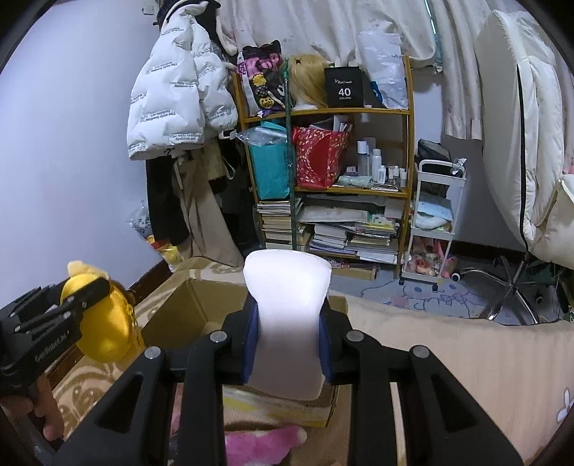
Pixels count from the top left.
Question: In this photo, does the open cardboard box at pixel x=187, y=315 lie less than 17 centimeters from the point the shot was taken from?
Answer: no

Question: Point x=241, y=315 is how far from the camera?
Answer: Looks like 9.0 centimeters.

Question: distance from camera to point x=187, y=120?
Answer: Approximately 62.2 centimeters.

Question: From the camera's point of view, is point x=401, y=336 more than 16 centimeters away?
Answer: yes

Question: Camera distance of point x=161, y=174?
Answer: About 84.6 centimeters.

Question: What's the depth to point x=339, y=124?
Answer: Approximately 74.9 centimeters.

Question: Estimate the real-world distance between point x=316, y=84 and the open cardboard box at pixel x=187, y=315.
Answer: roughly 87.8 centimeters

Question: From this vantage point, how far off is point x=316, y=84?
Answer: Around 71.4 centimeters.

